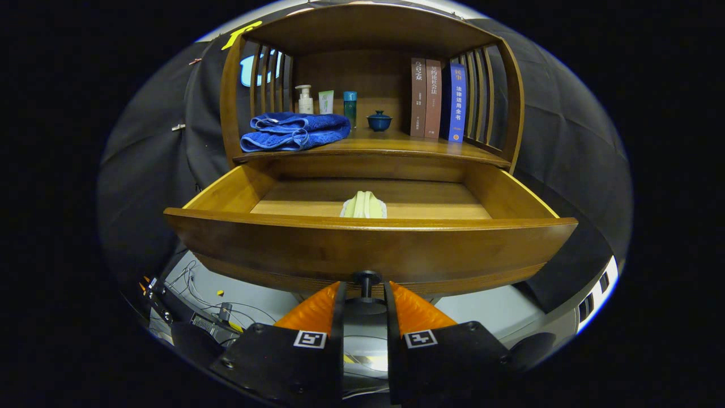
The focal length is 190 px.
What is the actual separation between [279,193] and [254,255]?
283 millimetres

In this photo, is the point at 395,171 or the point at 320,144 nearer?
the point at 320,144

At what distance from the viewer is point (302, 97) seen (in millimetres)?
419

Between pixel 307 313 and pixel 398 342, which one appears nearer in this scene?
pixel 398 342

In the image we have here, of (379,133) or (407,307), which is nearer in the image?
(407,307)

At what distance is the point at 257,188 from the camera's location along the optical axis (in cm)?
35.0

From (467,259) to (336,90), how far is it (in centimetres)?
63.2

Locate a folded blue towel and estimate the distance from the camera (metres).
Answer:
(294, 131), 0.263 metres

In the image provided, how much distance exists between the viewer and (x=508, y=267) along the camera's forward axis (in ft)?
0.47

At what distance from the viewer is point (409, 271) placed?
0.467ft

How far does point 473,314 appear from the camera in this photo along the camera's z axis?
599 mm

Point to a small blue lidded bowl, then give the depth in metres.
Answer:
(379, 120), 0.433 metres

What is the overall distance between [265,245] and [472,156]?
0.33 meters

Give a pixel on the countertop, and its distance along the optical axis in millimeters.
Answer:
(391, 145), 307 millimeters

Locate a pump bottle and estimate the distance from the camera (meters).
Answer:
[305,100], 0.421 meters

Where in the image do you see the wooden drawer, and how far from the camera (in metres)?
(368, 249), 0.130 metres

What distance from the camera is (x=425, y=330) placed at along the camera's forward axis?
0.07m

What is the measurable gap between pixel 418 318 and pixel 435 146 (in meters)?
0.33

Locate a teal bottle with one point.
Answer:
(350,106)

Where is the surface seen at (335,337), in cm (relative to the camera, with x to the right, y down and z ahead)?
(-1.5, 6.9, 6.8)

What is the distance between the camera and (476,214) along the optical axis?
32.5cm

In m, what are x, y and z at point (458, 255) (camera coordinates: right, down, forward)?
(0.073, 0.041, 0.132)

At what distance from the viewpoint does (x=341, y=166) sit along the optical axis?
1.391 feet
